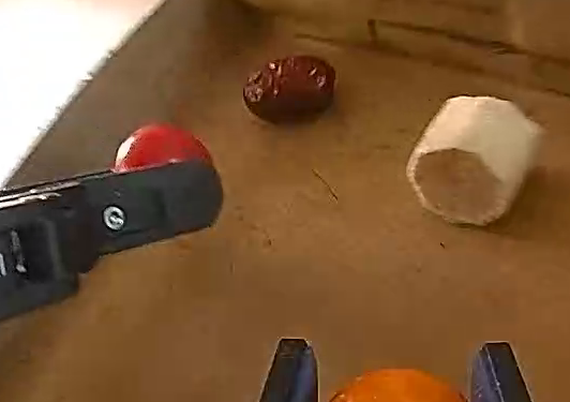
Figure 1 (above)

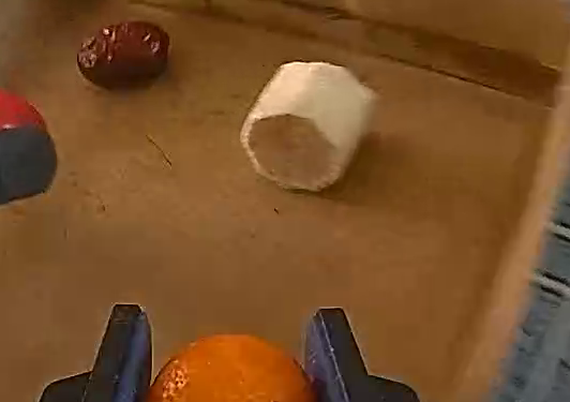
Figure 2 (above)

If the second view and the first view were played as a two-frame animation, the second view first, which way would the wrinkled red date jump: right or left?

right

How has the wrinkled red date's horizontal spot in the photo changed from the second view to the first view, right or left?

right

